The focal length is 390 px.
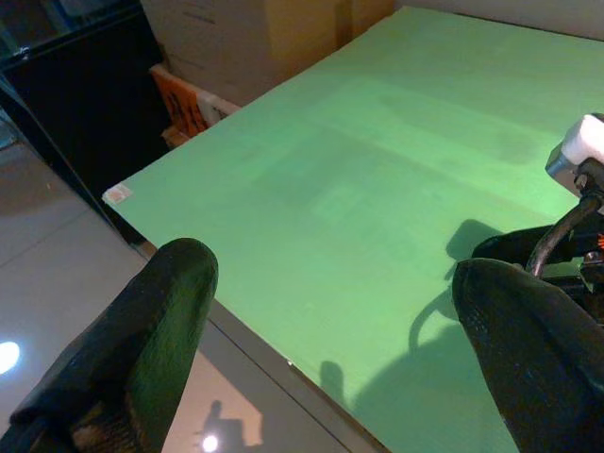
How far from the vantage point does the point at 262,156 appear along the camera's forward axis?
417 mm

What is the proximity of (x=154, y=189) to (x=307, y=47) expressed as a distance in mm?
332

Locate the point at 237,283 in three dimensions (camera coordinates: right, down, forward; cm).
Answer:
(-5.7, 4.5, 30.7)

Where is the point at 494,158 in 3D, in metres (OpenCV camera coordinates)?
(0.185, -0.069, 0.379)

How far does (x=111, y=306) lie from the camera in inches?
2.72

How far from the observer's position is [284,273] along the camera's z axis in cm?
30.8

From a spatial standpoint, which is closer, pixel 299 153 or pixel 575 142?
pixel 575 142

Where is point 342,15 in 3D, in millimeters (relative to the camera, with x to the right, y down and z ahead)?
(54, -334, 600)

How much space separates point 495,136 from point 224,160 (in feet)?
0.955

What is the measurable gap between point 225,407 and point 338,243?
60.0 cm

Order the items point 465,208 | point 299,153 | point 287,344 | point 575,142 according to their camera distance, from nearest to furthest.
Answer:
point 575,142, point 287,344, point 465,208, point 299,153

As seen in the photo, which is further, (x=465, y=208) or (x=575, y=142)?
(x=465, y=208)

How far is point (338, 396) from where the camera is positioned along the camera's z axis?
240 millimetres

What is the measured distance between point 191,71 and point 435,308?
0.651 metres

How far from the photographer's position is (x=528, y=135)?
1.308 ft

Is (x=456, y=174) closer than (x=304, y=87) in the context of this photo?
Yes

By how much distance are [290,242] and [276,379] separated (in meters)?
0.563

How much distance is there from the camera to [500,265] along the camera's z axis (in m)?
0.088

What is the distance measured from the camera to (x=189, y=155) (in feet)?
1.419

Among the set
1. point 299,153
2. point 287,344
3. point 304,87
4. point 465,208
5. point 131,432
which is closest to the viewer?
point 131,432

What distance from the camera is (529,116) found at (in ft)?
1.386

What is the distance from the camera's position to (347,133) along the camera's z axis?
431mm

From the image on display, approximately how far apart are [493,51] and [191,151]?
0.436 m
